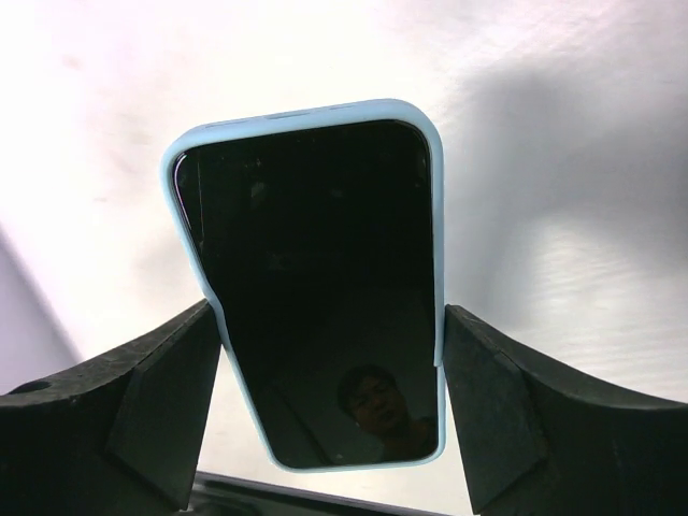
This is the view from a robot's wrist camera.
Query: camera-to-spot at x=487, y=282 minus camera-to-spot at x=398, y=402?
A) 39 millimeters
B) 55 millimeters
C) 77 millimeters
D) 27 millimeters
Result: B) 55 millimeters
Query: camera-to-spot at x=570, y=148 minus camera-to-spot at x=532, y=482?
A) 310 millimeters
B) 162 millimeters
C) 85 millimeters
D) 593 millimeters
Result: C) 85 millimeters
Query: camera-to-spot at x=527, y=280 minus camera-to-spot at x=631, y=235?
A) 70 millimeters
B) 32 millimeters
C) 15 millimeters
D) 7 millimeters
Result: B) 32 millimeters
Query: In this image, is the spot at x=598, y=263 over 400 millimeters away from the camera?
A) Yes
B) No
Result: B) No
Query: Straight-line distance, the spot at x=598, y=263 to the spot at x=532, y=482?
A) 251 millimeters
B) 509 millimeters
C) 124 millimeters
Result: C) 124 millimeters
